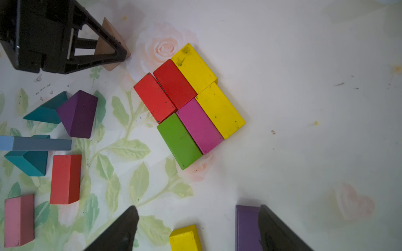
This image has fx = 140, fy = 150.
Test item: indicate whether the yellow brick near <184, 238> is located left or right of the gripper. Should be left.
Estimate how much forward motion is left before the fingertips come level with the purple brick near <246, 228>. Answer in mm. Estimated 29 millimetres.
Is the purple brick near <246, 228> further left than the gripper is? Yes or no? No.
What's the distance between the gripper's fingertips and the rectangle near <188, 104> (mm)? Around 113 millimetres, I'd say.
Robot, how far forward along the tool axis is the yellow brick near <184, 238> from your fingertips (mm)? 28 millimetres.
